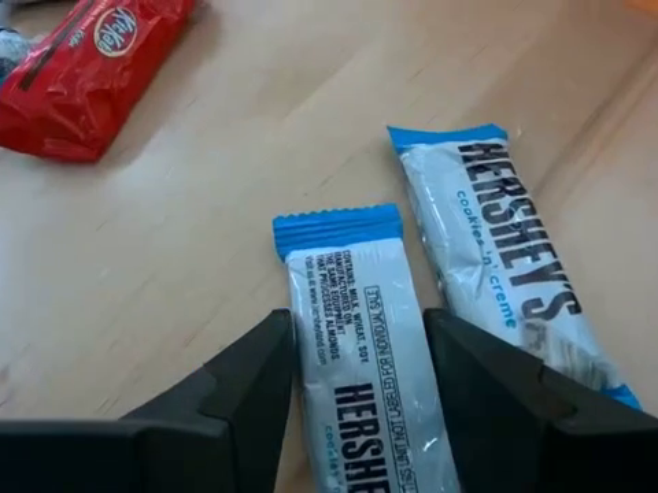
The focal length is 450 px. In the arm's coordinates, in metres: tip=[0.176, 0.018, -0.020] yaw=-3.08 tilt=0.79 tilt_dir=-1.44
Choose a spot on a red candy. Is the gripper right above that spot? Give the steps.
Red candy: pixel (70, 93)
Going straight down, the gripper lands at: (360, 328)
Error right in the picture ≈ -0.085 m
Error up in the picture ≈ 0.071 m
Picture right, in the arm's axes = (cos(yaw), sin(yaw)) = (cos(-3.08), sin(-3.08)) = (-0.998, -0.062)
Picture up, in the arm's axes = (-sin(yaw), cos(yaw)) = (0.062, -0.998)
Move = error right × picture right + error up × picture up = -0.085 × (-0.998, -0.062) + 0.071 × (0.062, -0.998) = (0.089, -0.066) m
New position = tip + move = (0.176, 0.018) + (0.089, -0.066) = (0.265, -0.048) m
Length of the move = √(0.089² + (-0.066)²) = 0.111 m
Lined up (within 0.02 m)? 0.111 ≥ 0.02, so no
